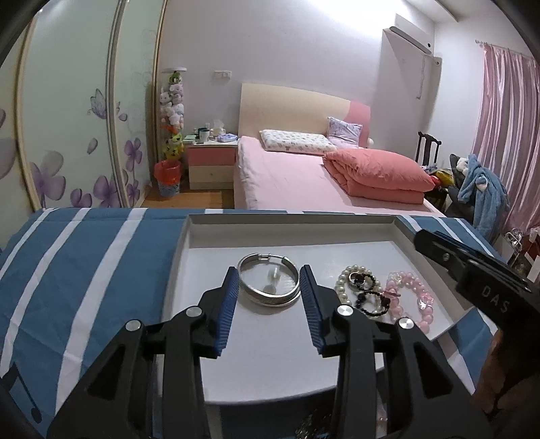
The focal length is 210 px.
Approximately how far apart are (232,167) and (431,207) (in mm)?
1738

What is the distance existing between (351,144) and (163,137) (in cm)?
191.9

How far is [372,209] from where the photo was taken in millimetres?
1065

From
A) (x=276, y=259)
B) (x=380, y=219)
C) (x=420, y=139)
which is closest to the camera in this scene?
(x=276, y=259)

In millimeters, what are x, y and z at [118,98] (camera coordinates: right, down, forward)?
(-1030, -824, 956)

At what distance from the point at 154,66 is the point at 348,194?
207.4cm

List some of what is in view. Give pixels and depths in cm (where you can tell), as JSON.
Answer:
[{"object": "polished silver bangle", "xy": [269, 283]}, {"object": "folded coral quilt", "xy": [378, 172], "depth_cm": 107.6}, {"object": "pink bed", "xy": [304, 175], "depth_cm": 132.7}]

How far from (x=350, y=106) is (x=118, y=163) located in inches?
89.95

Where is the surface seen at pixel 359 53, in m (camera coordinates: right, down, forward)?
(1.027, -1.892, 1.638)

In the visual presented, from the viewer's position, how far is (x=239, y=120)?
1.874m

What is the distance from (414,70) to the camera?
1.757 metres

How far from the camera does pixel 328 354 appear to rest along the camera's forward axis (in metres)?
0.063

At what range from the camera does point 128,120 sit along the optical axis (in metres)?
1.193

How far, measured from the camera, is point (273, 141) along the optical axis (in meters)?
1.654

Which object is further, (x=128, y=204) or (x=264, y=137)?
(x=264, y=137)

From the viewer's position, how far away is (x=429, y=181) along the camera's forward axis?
1.105 metres

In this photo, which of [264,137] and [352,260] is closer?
[352,260]

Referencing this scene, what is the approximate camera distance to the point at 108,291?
16.5 centimetres
